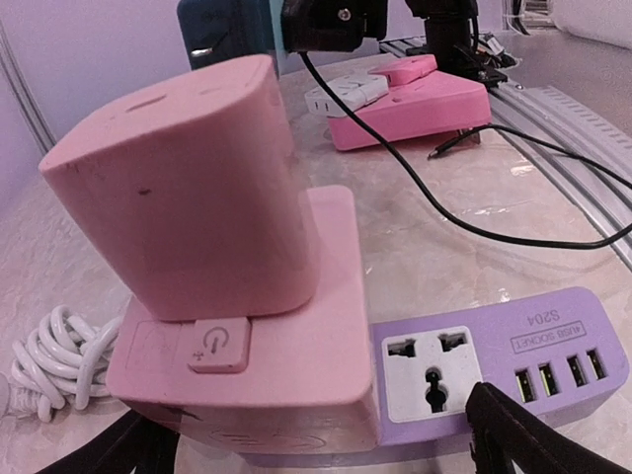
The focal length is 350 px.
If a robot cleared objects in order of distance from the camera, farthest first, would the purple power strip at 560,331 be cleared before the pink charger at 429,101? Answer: no
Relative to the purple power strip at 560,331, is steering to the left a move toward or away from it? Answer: away from
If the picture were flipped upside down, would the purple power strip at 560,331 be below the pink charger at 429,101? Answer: no
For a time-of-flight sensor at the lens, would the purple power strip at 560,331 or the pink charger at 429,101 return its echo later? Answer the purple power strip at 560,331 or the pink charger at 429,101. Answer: the pink charger
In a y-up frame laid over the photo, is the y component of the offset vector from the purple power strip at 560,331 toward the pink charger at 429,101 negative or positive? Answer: positive
